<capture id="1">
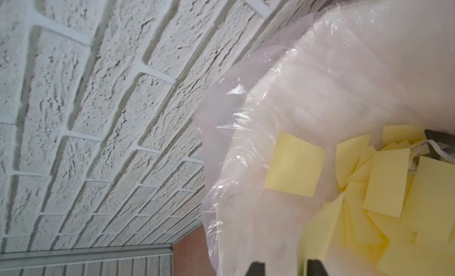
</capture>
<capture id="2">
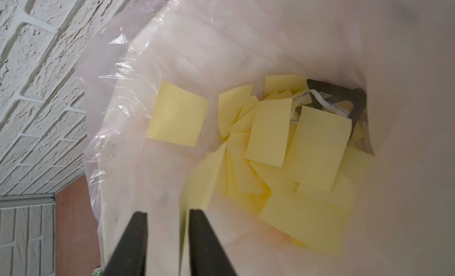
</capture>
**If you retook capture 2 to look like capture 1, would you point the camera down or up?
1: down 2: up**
2

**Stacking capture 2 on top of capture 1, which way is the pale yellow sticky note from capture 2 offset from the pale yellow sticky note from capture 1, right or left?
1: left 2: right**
1

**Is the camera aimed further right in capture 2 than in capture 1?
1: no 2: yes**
2

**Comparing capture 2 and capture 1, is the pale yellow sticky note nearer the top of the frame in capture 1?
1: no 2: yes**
1

